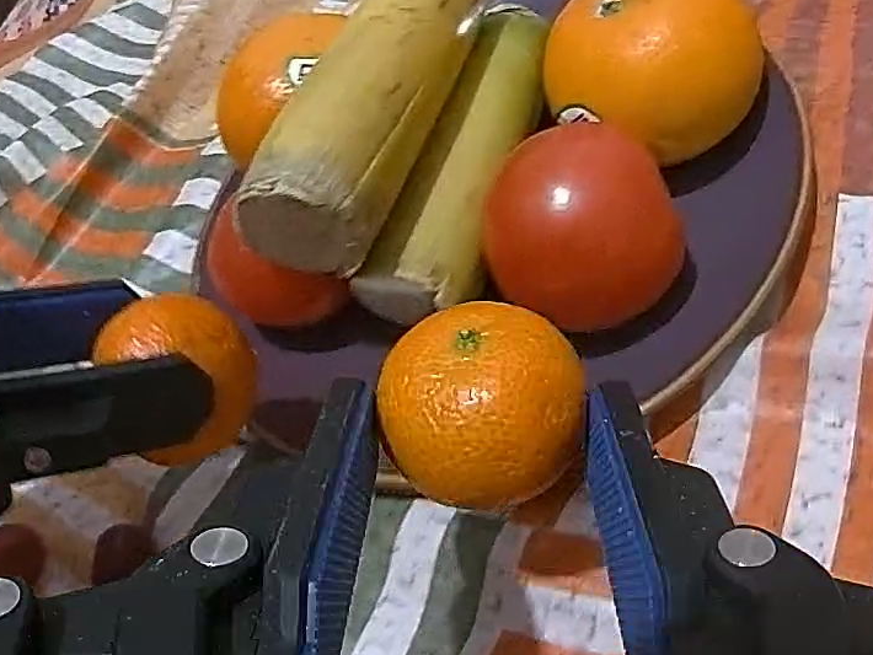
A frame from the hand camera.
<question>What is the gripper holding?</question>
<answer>It is holding a small orange citrus fruit.</answer>
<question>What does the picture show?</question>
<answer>A black gripper with blue pads is around a small orange citrus fruit, in front of a dark plate of produce on a striped cloth.</answer>
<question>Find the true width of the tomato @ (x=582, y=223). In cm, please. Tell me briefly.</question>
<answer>Best guess: 4.7 cm.</answer>
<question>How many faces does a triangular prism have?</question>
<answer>Five faces</answer>
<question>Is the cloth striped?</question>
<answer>Yes, the cloth has stripes.</answer>
